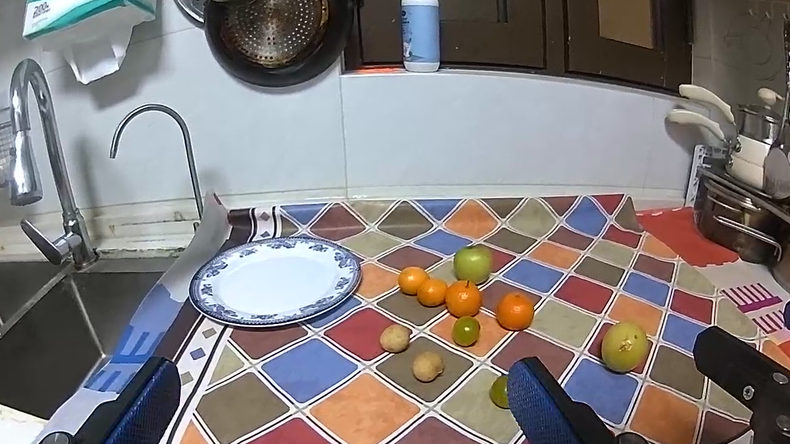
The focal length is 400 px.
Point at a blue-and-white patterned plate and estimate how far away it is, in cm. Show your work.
Pixel: (277, 281)
Opposite edges: (189, 299), (358, 265)
Size in the image = √((358 - 189)² + (299 - 265)²) = 172 px
Physical size ≈ 21.9 cm
Depth = focal length × physical size / size in the image = 400 × 21.9 / 172 = 50.9 cm
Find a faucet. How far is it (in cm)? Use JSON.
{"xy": [26, 191], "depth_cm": 35.9}
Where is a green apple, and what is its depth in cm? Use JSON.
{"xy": [471, 264], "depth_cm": 45.6}
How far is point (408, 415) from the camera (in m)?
0.301
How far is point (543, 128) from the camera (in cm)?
58.9
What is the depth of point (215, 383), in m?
0.346
